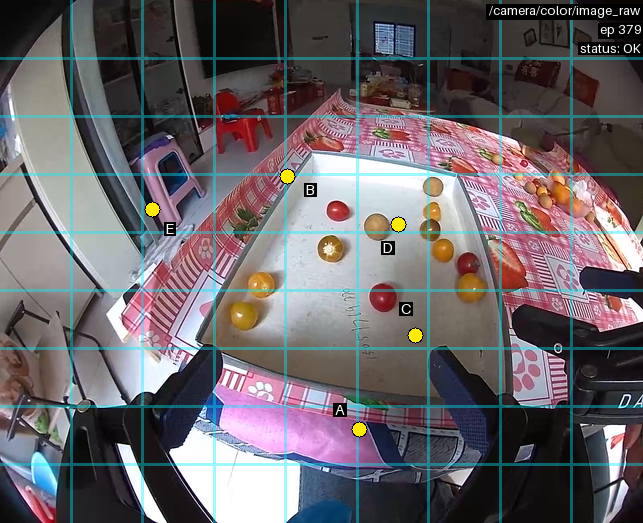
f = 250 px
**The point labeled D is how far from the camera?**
25.9 centimetres

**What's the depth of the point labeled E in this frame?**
108.9 centimetres

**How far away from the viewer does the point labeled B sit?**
31.6 centimetres

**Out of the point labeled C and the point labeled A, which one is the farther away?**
The point labeled C

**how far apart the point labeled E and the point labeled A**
142.7 centimetres

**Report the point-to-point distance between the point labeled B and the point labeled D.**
16.4 centimetres

